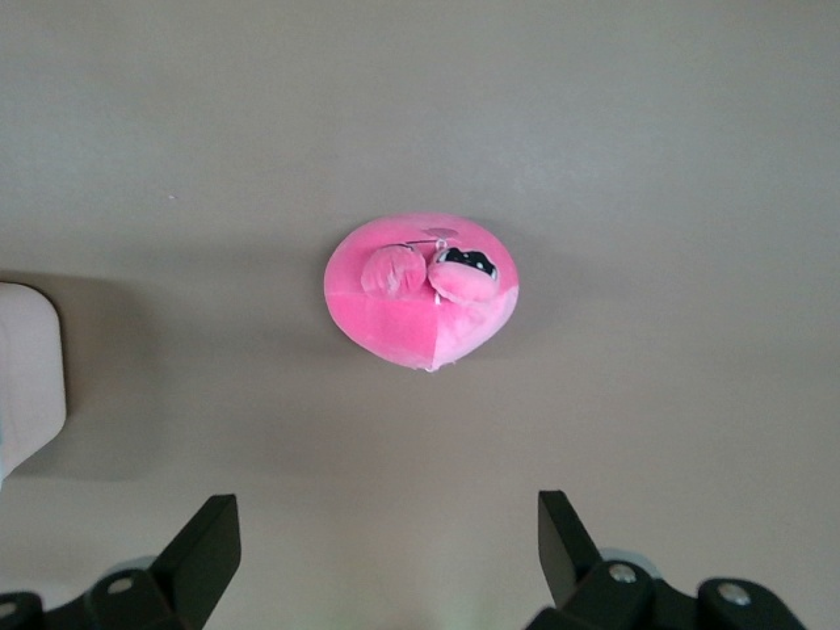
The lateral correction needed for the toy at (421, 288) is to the right.
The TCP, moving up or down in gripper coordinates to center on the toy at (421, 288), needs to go 5.4 cm up.
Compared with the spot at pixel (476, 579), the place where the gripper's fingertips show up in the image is higher.
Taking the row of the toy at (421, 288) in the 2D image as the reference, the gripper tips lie below it.
